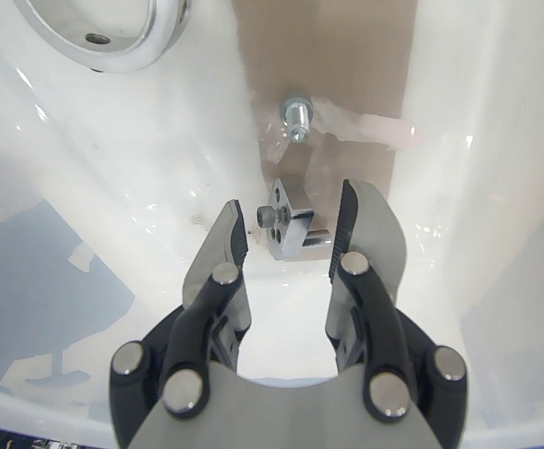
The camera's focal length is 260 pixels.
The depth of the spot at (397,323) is 7.1 cm.
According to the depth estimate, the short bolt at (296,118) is 10.0 cm from the camera.
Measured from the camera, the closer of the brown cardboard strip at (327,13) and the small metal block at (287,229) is the brown cardboard strip.
